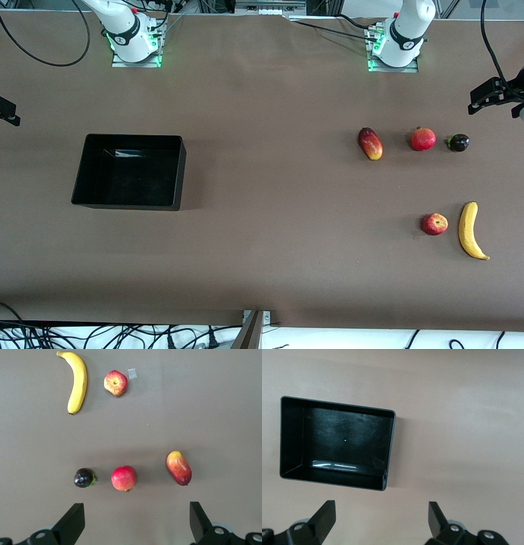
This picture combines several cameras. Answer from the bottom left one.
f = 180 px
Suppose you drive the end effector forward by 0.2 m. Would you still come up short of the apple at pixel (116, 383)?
yep

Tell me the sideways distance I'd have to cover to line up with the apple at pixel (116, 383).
left: 8.7 cm

